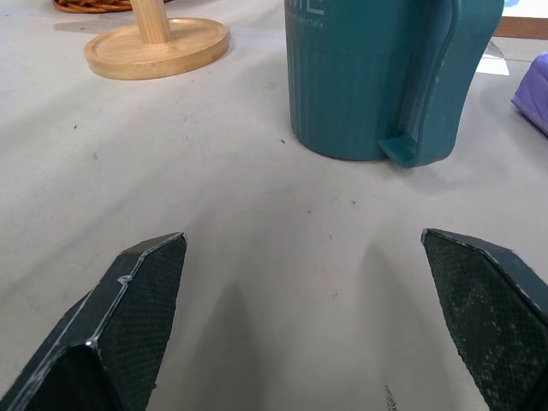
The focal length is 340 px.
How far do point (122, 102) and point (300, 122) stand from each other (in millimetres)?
131

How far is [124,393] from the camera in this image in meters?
0.062

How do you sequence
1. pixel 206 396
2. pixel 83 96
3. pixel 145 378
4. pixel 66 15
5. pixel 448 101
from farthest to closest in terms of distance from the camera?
pixel 66 15
pixel 83 96
pixel 448 101
pixel 206 396
pixel 145 378

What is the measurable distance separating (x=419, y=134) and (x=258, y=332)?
9.9cm

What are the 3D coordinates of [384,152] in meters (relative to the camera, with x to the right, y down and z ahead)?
(0.056, -0.026, 0.165)

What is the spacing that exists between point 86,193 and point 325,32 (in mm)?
129

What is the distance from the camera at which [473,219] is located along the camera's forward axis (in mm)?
135

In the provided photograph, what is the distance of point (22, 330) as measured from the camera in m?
0.111

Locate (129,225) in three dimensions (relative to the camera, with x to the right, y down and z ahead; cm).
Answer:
(-5.9, 0.9, 14.3)

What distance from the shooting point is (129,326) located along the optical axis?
65 millimetres

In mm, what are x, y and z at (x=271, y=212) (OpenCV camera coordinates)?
(1, 3, 144)

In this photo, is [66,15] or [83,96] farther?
[66,15]

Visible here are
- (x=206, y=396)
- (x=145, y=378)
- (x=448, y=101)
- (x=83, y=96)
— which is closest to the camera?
(x=145, y=378)

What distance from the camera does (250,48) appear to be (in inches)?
11.34

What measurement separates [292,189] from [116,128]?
0.119 m

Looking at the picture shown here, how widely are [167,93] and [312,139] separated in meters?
0.120

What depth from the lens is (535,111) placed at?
0.590 feet

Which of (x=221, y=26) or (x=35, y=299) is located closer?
(x=35, y=299)

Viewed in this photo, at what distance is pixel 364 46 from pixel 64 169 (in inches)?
6.15

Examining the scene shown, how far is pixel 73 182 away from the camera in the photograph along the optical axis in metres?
0.166

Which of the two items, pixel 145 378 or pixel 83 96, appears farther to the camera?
pixel 83 96

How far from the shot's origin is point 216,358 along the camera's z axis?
10.1 cm

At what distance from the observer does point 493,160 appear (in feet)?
0.532
